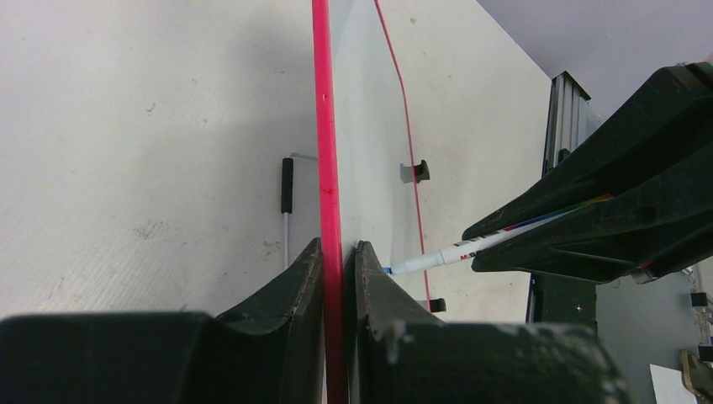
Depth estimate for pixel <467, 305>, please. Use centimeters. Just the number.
42.9
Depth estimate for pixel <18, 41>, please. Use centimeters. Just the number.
26.0
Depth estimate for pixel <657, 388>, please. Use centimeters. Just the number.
62.3
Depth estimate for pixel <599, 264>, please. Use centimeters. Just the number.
20.2
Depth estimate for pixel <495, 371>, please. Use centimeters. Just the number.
3.1
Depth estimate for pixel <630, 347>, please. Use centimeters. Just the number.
61.0
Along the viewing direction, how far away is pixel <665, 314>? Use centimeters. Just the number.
71.9
